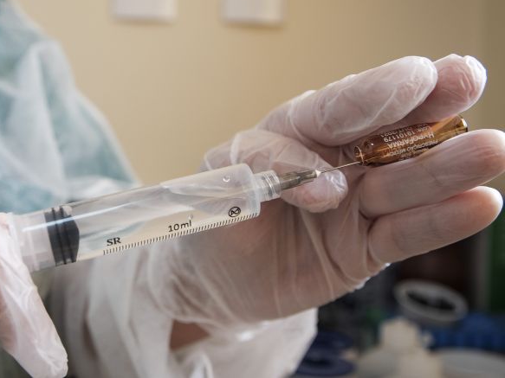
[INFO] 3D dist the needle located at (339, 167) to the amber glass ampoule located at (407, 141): 2.4cm
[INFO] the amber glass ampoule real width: 0.9cm
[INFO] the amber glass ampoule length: 3.6cm
